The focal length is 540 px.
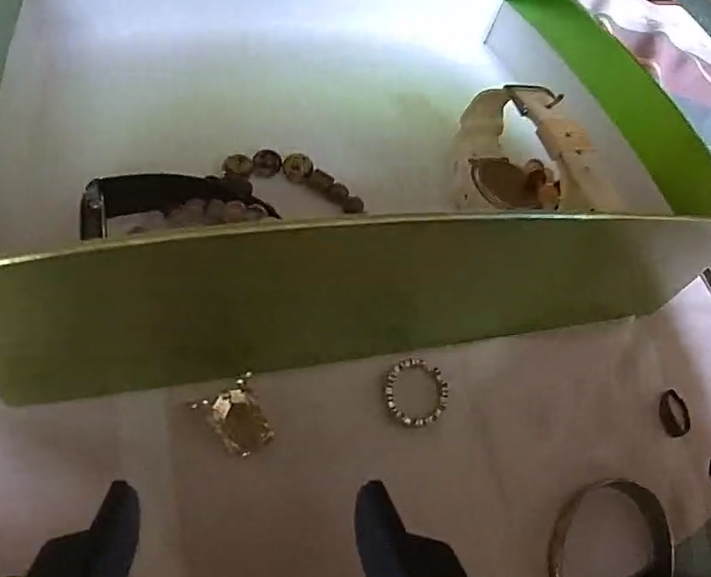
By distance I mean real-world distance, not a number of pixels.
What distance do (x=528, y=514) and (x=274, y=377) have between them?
97mm

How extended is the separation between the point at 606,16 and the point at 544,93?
40.8 centimetres

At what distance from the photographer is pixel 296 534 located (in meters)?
0.14

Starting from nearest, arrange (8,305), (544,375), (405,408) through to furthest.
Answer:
(8,305)
(405,408)
(544,375)

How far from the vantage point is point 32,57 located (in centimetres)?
20.6

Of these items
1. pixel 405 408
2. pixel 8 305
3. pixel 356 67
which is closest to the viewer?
pixel 8 305

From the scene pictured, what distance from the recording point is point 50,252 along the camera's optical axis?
86 mm

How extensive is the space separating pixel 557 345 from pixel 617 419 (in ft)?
0.13

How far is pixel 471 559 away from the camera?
148 millimetres

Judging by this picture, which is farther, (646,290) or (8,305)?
(646,290)

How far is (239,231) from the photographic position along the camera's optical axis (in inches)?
3.88

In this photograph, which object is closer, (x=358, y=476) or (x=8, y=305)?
(x=8, y=305)

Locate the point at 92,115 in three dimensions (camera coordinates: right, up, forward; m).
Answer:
(-0.109, 0.079, 0.204)

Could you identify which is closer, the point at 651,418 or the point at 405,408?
the point at 405,408

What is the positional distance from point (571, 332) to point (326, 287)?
0.13 meters

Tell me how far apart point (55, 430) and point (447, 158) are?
19.9 cm

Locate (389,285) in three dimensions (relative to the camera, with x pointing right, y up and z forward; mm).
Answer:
(9, 1, 134)

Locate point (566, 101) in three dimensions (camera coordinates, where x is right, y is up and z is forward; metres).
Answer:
(0.122, 0.106, 0.272)

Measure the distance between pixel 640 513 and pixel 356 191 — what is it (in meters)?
0.17

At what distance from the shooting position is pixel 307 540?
0.452 ft

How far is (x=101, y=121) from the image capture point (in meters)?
0.20

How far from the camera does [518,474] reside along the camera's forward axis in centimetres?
16.8

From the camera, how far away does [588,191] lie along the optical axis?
172 millimetres
